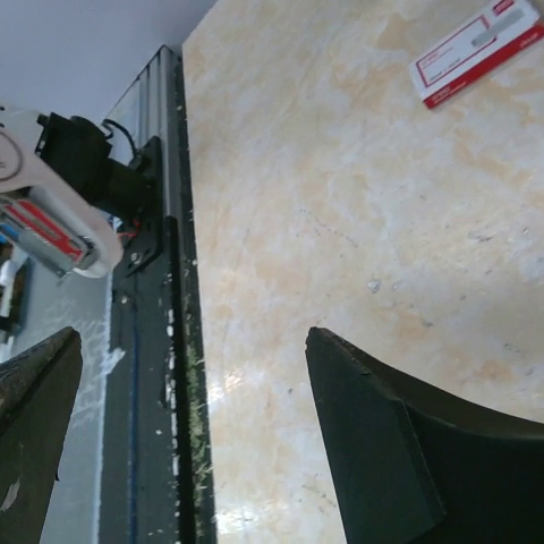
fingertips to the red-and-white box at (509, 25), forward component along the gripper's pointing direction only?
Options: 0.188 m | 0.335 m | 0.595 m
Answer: 0.188 m
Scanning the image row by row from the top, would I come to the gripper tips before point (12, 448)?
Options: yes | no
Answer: yes
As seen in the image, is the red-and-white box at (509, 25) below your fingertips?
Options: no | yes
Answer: no
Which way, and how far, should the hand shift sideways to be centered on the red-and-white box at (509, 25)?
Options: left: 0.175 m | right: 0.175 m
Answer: right: 0.175 m
